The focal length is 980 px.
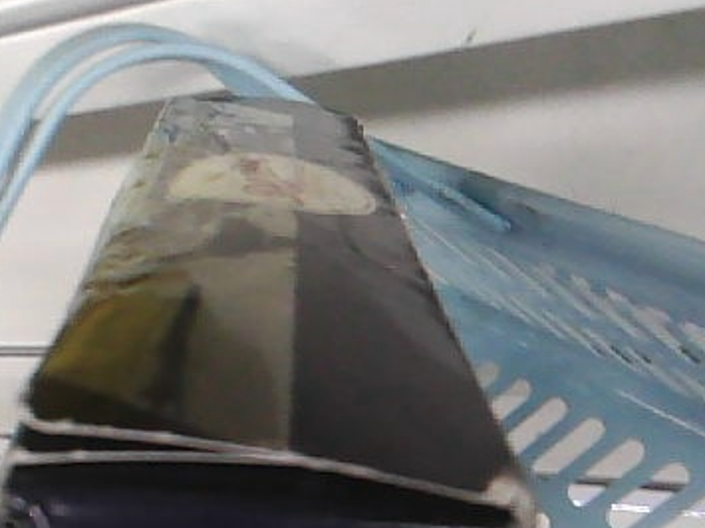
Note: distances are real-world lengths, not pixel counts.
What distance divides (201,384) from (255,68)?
17.6cm

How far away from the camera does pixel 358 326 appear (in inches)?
3.85

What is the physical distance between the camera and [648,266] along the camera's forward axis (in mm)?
222

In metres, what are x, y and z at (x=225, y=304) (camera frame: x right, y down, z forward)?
(-0.013, 0.004, 0.098)

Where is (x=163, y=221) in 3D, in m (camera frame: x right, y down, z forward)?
(-0.023, -0.005, 0.121)

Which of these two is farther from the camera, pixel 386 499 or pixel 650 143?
pixel 650 143

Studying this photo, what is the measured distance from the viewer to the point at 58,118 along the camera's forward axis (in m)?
0.234

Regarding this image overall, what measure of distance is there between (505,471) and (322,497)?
0.050ft

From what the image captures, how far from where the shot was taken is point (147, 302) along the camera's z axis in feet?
0.317

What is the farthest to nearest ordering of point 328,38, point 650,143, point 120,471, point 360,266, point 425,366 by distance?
point 650,143, point 328,38, point 360,266, point 425,366, point 120,471

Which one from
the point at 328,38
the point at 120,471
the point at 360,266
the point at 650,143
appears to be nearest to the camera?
the point at 120,471

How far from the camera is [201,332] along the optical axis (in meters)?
0.091

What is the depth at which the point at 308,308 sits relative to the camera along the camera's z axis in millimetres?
100

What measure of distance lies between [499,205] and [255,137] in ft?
0.382

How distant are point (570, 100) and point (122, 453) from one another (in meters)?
0.494

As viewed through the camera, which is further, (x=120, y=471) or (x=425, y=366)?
(x=425, y=366)

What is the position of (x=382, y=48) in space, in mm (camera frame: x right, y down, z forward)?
(7, -53, 247)

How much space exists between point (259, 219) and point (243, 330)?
0.033 meters

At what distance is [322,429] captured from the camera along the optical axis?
0.258 feet

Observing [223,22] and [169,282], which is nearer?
[169,282]

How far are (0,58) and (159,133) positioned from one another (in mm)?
145

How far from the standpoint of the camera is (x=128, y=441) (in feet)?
0.240

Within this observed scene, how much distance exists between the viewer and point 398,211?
13.6 centimetres
